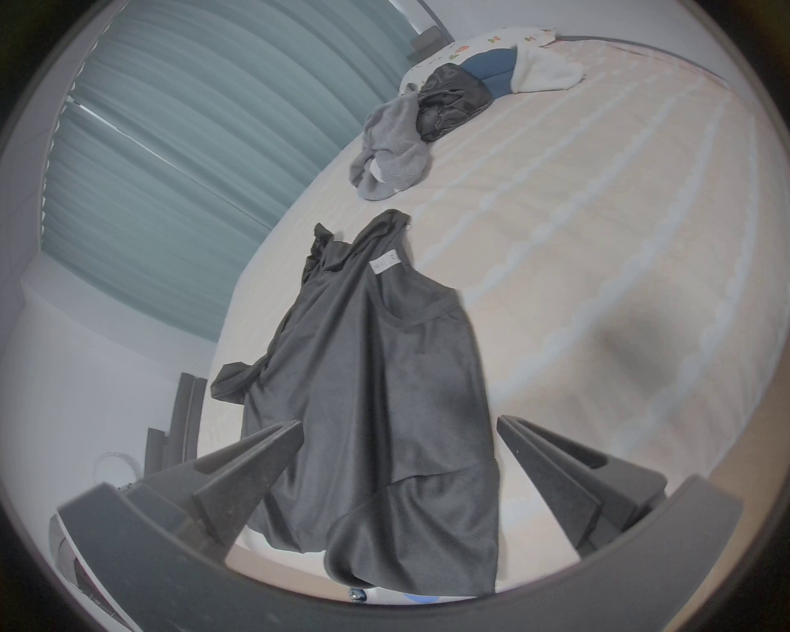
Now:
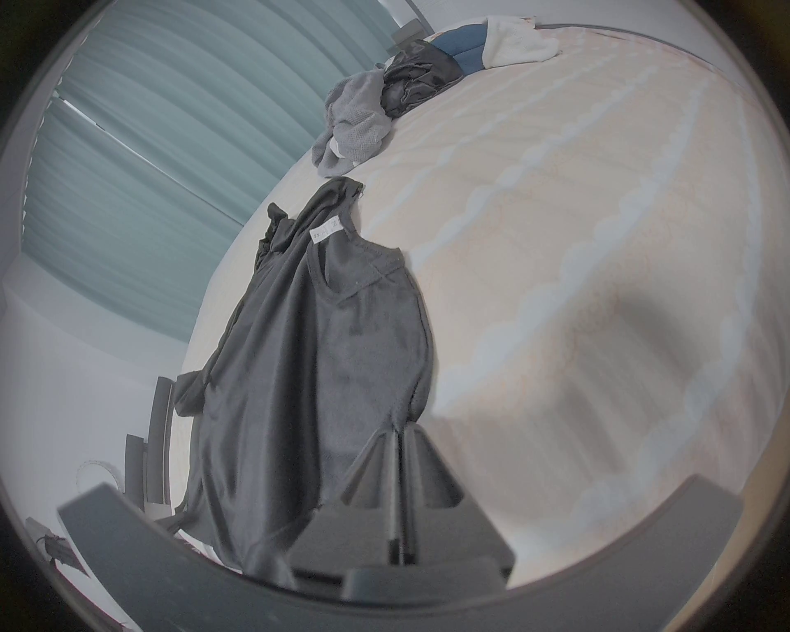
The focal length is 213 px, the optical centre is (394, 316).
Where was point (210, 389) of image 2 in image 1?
[258, 390]
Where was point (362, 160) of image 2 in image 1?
[403, 187]
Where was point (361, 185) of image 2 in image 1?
[408, 217]
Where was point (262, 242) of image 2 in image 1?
[309, 258]
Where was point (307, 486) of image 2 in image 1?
[382, 469]
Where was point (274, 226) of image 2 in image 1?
[319, 244]
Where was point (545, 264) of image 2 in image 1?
[562, 313]
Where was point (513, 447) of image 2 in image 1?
hidden
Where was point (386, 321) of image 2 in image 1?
[447, 346]
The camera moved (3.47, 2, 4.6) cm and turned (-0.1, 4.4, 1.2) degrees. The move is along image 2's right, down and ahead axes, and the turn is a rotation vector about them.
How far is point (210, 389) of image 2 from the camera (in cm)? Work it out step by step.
Same point in image 1: (258, 390)
Lens distortion: too large to triangulate
Estimated depth ≈ 27.3 cm
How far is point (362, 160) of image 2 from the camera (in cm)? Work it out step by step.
Same point in image 1: (403, 187)
Lens distortion: too large to triangulate
Estimated depth ≈ 26.7 cm
